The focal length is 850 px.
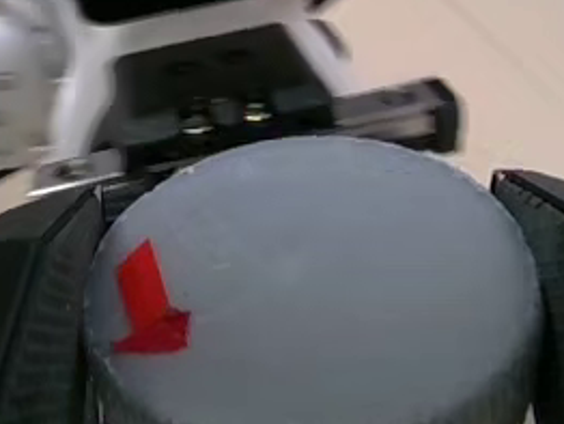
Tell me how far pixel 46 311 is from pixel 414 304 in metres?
0.035

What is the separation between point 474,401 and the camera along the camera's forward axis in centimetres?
7.8

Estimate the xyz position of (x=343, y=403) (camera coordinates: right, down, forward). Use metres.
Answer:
(0.005, 0.017, 0.077)

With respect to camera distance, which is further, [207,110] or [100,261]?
[207,110]

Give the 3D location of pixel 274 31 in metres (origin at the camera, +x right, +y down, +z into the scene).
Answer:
(-0.002, -0.035, 0.162)

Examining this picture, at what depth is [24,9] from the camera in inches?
8.60

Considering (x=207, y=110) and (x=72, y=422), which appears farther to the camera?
(x=207, y=110)

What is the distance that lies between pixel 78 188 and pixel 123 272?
1.1 centimetres

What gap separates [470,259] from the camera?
89 millimetres

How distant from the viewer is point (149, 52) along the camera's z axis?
15.8 cm

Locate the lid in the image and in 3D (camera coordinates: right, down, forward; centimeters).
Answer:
(300, 311), at (0.2, 0.9, 8.5)

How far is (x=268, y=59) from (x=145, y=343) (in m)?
0.087

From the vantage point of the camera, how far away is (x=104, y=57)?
6.19 inches

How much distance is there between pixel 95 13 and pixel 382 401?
0.095 m

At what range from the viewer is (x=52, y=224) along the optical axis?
0.271ft

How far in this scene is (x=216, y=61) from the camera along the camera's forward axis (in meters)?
0.157

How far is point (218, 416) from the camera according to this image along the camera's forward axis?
0.250ft

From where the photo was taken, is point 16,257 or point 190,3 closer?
point 16,257
